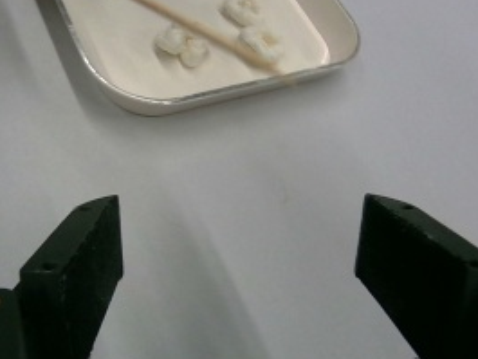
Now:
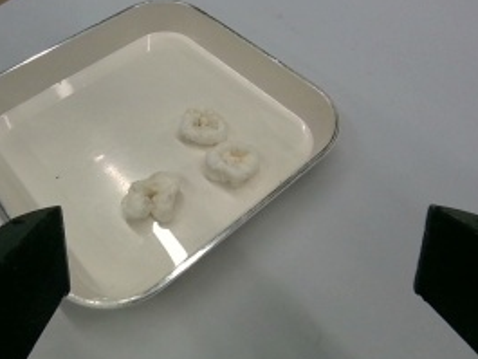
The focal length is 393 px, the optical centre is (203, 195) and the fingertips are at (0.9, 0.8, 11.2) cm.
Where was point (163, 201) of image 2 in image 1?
[196, 45]
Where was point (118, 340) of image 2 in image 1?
[120, 136]
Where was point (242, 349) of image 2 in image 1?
[223, 182]
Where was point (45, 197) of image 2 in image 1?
[84, 6]
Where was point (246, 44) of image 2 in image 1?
out of view
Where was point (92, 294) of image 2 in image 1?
[108, 81]
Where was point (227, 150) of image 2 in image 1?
[261, 33]
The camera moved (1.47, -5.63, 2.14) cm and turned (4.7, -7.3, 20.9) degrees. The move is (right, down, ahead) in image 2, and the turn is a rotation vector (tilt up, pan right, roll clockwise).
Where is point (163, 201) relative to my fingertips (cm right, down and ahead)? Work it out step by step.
Match in image 1: (196, 45)
Lens distortion: small
Corrected for the turn = (196, 45) rotated by (-4.7, 7.3, -20.9) degrees = (199, 84)
Parallax in y = 84 - 201 = -117 px
Pixels from centre = 84 - 195 = -111 px
Depth = (focal length · move down - pixels from centre · move ahead) / parallax = (393 · (-5.63) - (-111) · 2.14) / (-117) = (-2212.59 - (-237.54)) / (-117) = -1975.05 / (-117) = 16.9 cm
Right of the camera = (x - centre x) · depth / focal length = (163 - 203) · 16.9 / 393 = -1.7 cm
Down from the camera = (y - centre y) · depth / focal length = (201 - 195) · 16.9 / 393 = 0.3 cm
Offset = (right, down, depth) - fingertips = (-1.7, 0.3, 16.9) - (0.9, 0.8, 11.2) = (-2.6, -0.5, 5.7) cm
If I closed now, would that point be between the fingertips? no
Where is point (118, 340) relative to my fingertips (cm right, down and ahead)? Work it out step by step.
Match in image 1: (120, 136)
Lens distortion: small
Corrected for the turn = (120, 136) rotated by (-4.7, 7.3, -20.9) degrees = (161, 192)
Parallax in y = 192 - 340 = -148 px
Pixels from centre = 192 - 195 = -3 px
Depth = (focal length · move down - pixels from centre · move ahead) / parallax = (393 · (-5.63) - (-3) · 2.14) / (-148) = (-2212.59 - (-6.42)) / (-148) = -2206.17 / (-148) = 14.9 cm
Right of the camera = (x - centre x) · depth / focal length = (118 - 203) · 14.9 / 393 = -3.2 cm
Down from the camera = (y - centre y) · depth / focal length = (340 - 195) · 14.9 / 393 = 5.5 cm
Offset = (right, down, depth) - fingertips = (-3.2, 5.5, 14.9) - (0.9, 0.8, 11.2) = (-4.1, 4.7, 3.7) cm
If I closed now, would that point be between the fingertips? no
